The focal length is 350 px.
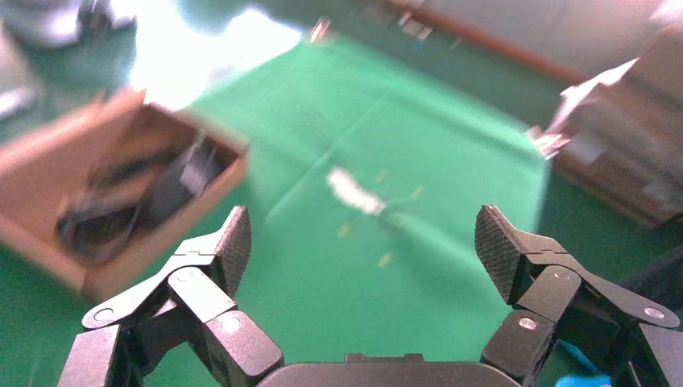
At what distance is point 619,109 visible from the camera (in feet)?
4.892

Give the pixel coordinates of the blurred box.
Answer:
(47, 241)

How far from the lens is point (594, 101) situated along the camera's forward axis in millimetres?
1526
